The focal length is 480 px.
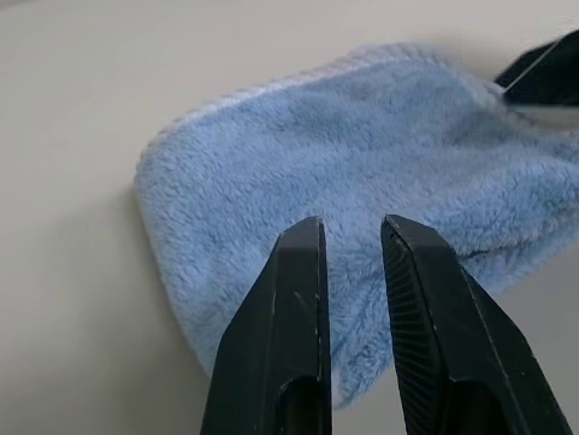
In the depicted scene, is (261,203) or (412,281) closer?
(412,281)

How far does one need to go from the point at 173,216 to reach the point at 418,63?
0.135m

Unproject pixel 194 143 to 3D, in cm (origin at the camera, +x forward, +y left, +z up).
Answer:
(17.9, 3.6, 2.8)

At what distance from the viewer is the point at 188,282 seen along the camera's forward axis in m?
0.154

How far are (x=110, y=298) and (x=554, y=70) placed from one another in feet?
0.605

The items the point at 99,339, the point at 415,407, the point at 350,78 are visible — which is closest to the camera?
the point at 415,407

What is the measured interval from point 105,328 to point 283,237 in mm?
104

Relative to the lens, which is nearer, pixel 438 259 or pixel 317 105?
pixel 438 259

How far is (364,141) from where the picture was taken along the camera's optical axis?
0.688ft

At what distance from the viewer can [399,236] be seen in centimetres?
8.6

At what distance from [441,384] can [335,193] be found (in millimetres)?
122

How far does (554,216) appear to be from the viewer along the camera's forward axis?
0.164m

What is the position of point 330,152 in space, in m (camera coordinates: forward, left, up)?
(0.202, -0.018, 0.028)

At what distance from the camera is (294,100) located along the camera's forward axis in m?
0.204

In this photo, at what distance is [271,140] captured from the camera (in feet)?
0.633

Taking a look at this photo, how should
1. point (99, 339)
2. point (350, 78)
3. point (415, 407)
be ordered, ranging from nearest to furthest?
point (415, 407), point (99, 339), point (350, 78)

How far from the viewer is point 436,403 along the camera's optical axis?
2.43 inches

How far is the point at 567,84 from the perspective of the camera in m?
0.176

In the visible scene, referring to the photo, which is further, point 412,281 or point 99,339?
point 99,339

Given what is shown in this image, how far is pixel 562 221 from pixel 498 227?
3.2cm

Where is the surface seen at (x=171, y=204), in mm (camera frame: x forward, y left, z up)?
(169, 41, 5)

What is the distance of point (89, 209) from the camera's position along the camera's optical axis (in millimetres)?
207

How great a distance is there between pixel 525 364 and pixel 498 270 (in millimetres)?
99
